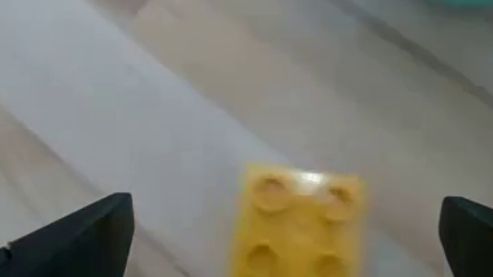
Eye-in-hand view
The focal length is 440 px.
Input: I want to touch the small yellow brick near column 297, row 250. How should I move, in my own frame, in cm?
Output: Right 0.2 cm, down 0.9 cm, back 0.3 cm.
